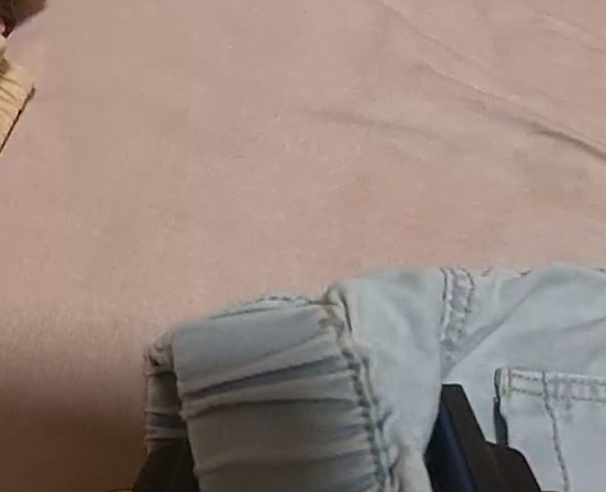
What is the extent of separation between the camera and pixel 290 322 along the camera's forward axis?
0.091m

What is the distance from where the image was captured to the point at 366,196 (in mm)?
164

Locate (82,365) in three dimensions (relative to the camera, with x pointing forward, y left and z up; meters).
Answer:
(0.126, 0.054, -0.028)

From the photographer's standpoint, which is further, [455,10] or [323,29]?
[455,10]

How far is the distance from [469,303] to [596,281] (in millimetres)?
50

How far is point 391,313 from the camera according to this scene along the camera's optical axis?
4.30 inches

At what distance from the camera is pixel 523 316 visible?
0.145 metres

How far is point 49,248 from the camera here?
0.458 feet

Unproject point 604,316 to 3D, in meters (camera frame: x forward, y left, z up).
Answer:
(0.151, -0.091, -0.021)

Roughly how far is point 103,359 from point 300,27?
0.141 metres

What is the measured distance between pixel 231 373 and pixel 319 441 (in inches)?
0.72

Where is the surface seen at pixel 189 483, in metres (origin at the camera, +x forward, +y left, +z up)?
(0.083, 0.019, -0.038)

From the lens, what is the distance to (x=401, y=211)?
163mm

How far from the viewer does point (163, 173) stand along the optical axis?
0.157 meters

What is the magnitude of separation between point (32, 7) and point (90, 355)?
0.476 feet

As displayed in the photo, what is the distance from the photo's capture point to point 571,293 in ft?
0.497

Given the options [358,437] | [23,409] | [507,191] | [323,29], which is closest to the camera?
[358,437]

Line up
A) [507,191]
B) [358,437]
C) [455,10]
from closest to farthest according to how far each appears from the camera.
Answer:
[358,437] → [507,191] → [455,10]

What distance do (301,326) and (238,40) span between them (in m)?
0.135

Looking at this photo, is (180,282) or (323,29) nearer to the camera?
(180,282)

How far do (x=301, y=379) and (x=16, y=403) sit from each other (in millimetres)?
77

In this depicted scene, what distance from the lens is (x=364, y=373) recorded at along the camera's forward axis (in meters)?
0.088

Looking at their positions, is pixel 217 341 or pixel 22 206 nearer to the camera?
pixel 217 341
